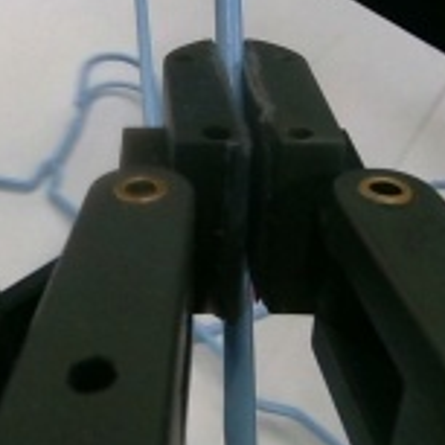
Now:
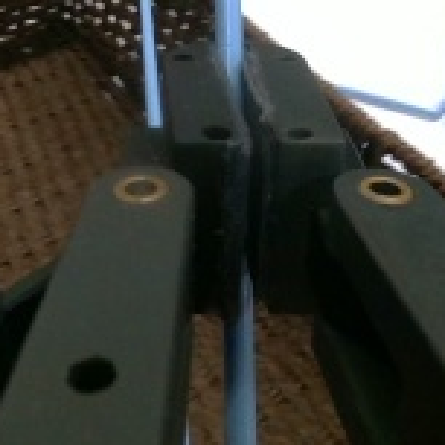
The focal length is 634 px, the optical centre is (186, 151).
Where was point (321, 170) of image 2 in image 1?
on the gripper
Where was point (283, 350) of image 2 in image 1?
out of view
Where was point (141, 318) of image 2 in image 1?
on the gripper
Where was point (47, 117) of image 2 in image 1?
out of view
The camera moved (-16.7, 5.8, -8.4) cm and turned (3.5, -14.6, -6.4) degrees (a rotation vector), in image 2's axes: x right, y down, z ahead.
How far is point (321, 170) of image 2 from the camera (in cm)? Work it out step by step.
Same point in image 1: it moves with the camera, so can't triangulate
Estimated depth ~ 8.8 cm
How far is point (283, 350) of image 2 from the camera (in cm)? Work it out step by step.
Same point in image 1: out of view, so can't triangulate
Estimated depth ~ 29.2 cm
